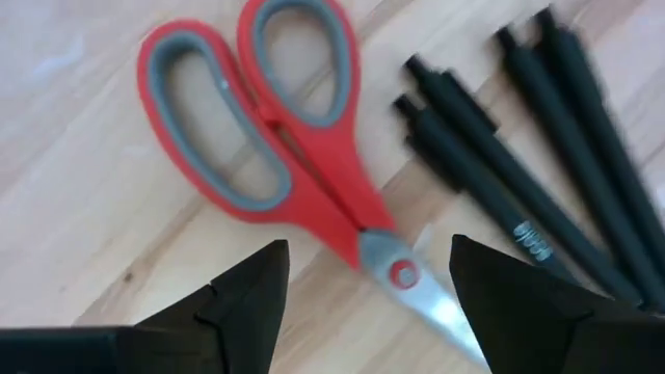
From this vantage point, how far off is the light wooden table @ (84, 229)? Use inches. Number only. 4.5
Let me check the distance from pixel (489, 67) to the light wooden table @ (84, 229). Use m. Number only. 0.157
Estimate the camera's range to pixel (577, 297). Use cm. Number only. 6.4
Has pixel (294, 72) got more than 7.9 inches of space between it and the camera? no
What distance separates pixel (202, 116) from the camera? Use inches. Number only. 4.5
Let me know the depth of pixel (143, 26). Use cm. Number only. 11.0
